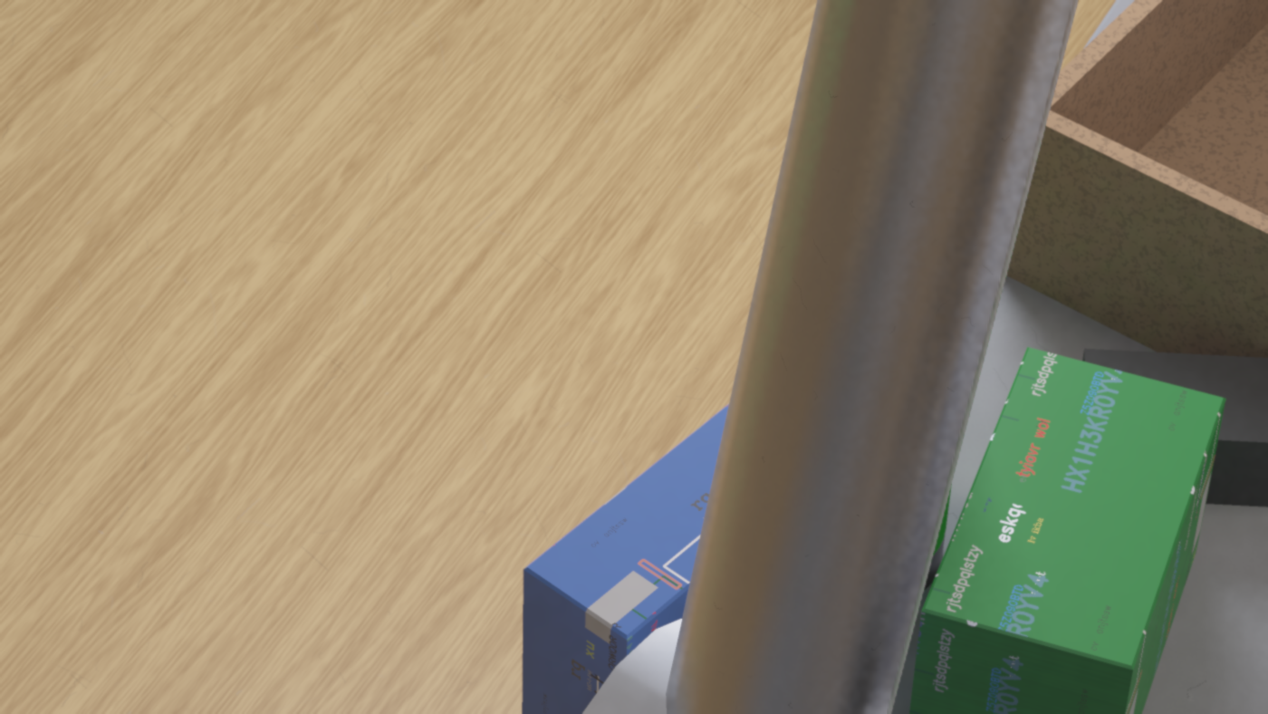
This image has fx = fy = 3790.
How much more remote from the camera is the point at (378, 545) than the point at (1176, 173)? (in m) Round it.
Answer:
0.9
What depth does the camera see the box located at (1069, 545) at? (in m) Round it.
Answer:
1.2
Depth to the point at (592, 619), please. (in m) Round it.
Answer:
1.0
